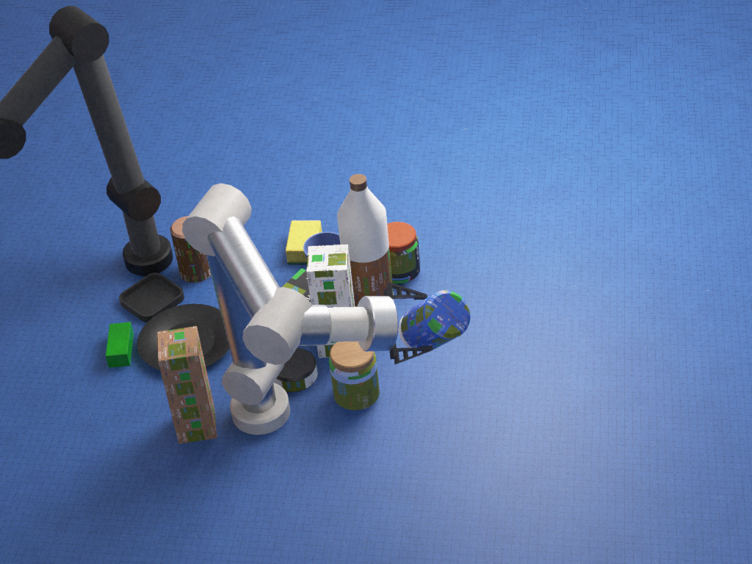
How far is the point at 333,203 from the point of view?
294.1 cm

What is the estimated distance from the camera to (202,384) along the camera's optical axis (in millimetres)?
2390

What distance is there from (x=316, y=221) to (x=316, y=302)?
36.3 cm

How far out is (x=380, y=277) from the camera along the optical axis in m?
2.596

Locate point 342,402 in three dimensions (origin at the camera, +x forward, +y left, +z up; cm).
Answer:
(249.6, 5.9, -21.0)

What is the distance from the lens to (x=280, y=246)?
2.852m

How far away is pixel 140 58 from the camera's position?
11.167 ft

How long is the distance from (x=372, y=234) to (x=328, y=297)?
0.446 ft

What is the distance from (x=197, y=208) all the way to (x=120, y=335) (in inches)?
21.26

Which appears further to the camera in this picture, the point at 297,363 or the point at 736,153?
the point at 736,153

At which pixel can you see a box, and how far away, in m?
(120, 344), 2.628 m

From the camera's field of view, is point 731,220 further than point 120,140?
Yes

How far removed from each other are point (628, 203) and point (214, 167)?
882mm

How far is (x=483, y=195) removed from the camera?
2.924 meters

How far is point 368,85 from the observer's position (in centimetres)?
324.9

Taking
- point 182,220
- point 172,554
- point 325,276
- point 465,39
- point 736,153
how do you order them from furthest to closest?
point 465,39, point 736,153, point 182,220, point 325,276, point 172,554

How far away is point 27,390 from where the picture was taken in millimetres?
2603

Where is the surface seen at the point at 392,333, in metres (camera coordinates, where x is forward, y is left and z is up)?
(2.122, -0.025, -0.077)
